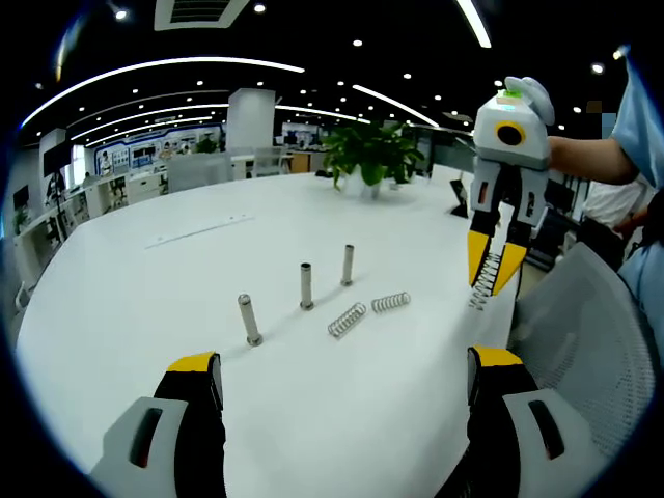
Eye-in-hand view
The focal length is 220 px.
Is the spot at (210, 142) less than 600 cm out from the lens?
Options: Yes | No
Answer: Yes
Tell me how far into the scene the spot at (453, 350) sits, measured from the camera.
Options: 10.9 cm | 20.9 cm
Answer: 20.9 cm
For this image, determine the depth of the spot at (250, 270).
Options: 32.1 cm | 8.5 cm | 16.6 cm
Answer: 32.1 cm
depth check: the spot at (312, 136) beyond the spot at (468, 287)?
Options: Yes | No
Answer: Yes
